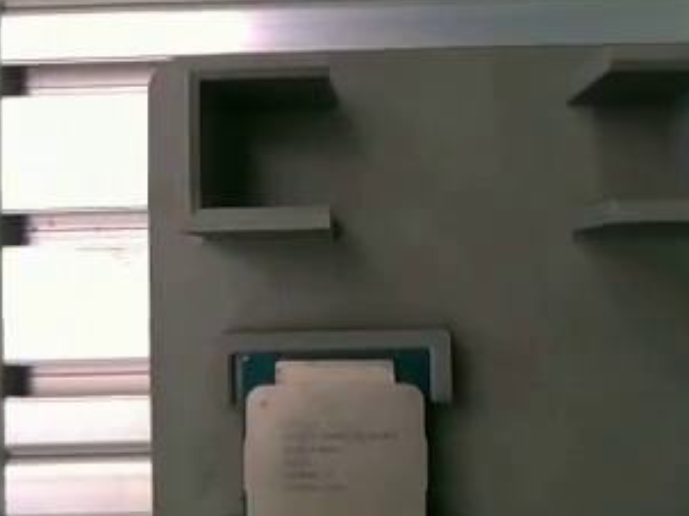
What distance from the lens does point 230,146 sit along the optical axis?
0.228m

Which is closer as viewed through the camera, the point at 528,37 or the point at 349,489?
the point at 349,489

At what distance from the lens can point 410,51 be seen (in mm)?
233

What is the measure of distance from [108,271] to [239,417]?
2.14 inches

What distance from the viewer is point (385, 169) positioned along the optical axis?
0.761 ft

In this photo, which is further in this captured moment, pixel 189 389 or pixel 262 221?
pixel 189 389

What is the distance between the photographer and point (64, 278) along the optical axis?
0.239 m

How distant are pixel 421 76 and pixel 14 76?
0.359ft

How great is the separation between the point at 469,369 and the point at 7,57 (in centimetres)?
14.7

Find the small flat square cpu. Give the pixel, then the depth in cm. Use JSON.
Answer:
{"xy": [333, 455], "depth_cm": 21.6}

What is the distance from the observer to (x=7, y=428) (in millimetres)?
239

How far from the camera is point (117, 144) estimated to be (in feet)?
0.784

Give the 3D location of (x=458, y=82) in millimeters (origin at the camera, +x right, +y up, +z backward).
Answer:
(29, 45, -232)

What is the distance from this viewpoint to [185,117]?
0.633 ft

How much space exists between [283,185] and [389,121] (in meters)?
0.032

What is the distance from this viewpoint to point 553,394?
231 mm

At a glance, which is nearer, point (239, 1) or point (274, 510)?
point (274, 510)

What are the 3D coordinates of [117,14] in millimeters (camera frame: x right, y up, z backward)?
(-61, 65, -239)
